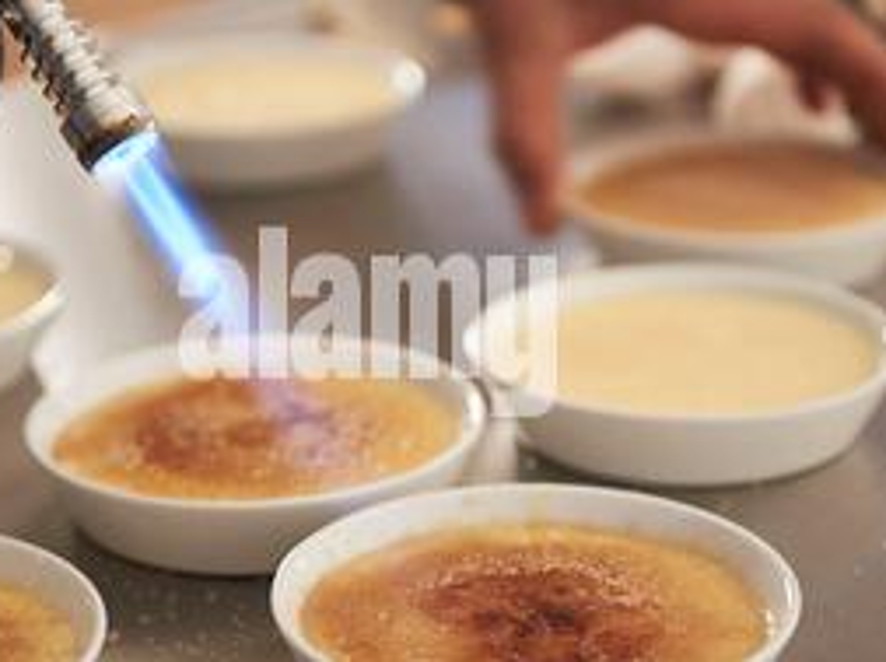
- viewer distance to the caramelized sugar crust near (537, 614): 890 mm
